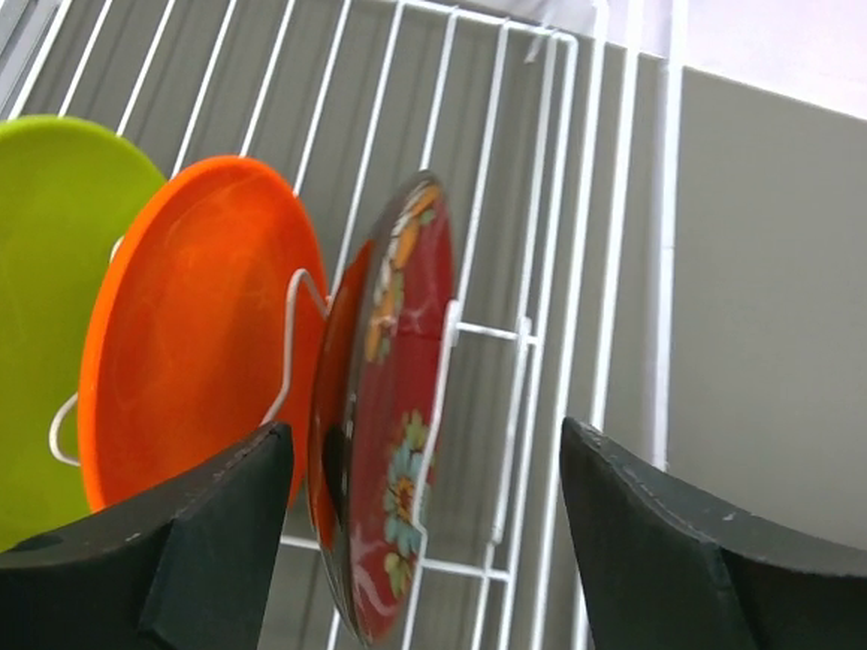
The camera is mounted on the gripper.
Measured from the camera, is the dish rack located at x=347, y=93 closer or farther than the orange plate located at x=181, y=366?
farther
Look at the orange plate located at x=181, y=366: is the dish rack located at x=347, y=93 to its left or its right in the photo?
right
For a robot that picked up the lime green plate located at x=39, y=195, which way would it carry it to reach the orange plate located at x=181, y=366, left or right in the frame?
right
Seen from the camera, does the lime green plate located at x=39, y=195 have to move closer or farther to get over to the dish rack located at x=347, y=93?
farther
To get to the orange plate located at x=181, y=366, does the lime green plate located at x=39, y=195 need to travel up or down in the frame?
down
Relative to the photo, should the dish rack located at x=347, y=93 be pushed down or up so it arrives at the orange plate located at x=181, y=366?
down
